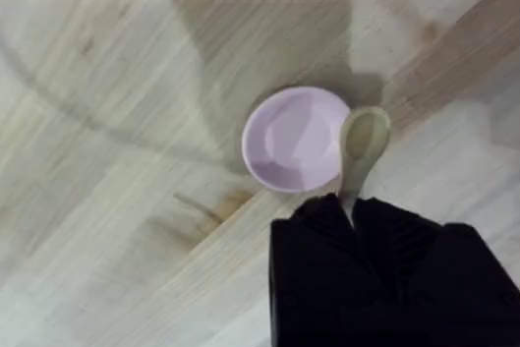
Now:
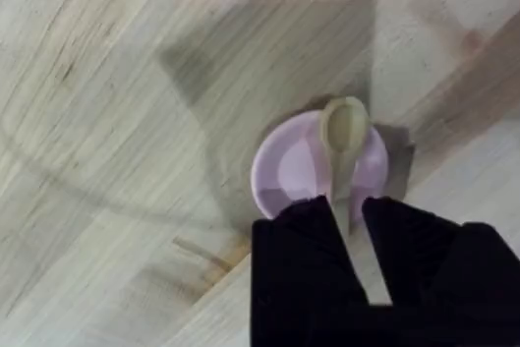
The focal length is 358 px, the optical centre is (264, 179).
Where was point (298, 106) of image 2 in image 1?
[283, 82]
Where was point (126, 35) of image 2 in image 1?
[139, 17]
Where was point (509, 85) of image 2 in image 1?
[462, 70]
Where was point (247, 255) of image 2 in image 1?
[236, 209]
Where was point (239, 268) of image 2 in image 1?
[229, 222]
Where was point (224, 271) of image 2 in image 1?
[216, 224]
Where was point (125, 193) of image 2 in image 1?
[134, 152]
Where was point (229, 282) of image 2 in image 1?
[221, 233]
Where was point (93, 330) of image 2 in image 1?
[103, 271]
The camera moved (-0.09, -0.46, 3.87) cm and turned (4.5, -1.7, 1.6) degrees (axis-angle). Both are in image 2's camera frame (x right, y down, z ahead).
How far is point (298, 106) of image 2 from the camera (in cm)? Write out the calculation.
Same point in image 1: (283, 82)
Lens distortion: small
With the camera's turn undone = (283, 82) rotated by (-4.5, 1.7, -1.6) degrees = (291, 111)
Disparity in x = 291 - 298 = -7 px, too small to triangulate
Depth by eye ≈ 19.5 cm
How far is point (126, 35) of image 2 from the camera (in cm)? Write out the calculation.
Same point in image 1: (139, 17)
Lens distortion: small
With the camera's turn undone = (139, 17) rotated by (-4.5, 1.7, -1.6) degrees = (151, 54)
Disparity in x = 151 - 126 = 25 px
Pixels from centre = 151 - 264 = -113 px
Depth = (focal length × move right - pixels from centre × move ahead) / disparity = (358 × (-0.09) - (-113) × 3.87) / 25 = (-32.22 - (-437.31)) / 25 = 405.09 / 25 = 16.2 cm
